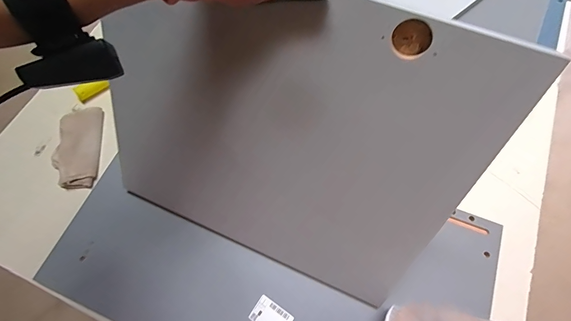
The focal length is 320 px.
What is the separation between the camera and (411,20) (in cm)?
28.1

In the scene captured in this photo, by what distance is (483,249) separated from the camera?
52.7 centimetres

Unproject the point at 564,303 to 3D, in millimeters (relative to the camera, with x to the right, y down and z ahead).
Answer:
(999, 512, 1140)

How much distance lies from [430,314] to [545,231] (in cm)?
125.7

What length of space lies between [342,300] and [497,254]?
26.8 centimetres

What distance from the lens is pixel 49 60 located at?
0.251 meters

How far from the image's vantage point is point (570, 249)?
122.5 centimetres

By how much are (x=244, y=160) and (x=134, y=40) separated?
22.9 centimetres

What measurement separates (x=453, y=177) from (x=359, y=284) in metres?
0.227

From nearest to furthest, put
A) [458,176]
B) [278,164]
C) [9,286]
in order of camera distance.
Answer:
[458,176], [278,164], [9,286]

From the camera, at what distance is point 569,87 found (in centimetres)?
159.6

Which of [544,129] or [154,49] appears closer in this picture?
[154,49]

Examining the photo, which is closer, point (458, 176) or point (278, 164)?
point (458, 176)

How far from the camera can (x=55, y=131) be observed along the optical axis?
0.643 metres

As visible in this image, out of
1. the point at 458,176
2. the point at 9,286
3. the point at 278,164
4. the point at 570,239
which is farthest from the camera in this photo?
the point at 570,239

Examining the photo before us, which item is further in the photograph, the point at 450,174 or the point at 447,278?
the point at 447,278

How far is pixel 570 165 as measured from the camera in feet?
4.620

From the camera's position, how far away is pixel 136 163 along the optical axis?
549mm

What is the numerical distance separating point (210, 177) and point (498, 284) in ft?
1.641

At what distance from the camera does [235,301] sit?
1.686 ft

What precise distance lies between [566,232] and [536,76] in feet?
4.535

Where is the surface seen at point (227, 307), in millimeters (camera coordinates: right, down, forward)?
(-95, 238, 514)

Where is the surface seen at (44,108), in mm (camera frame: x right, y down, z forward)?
(-491, -106, 647)
